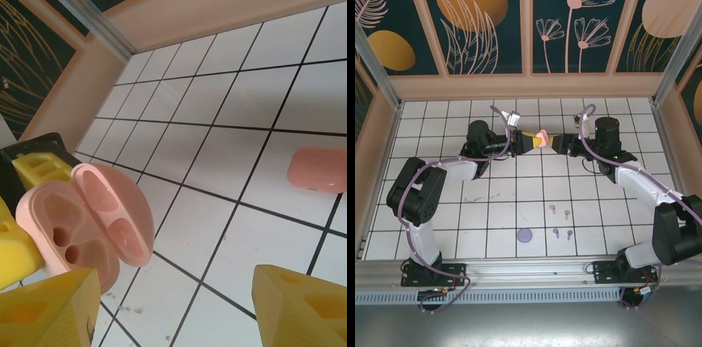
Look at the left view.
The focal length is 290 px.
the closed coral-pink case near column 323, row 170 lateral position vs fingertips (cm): 14.1 right
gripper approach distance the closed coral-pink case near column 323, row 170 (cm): 17.2
